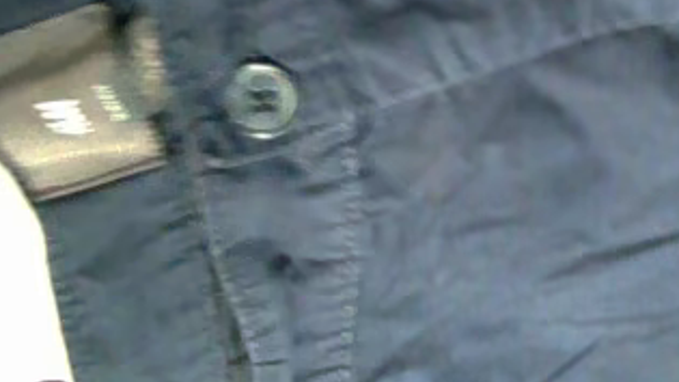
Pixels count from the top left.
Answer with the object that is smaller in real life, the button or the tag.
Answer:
button
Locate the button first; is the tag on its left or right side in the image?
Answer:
left
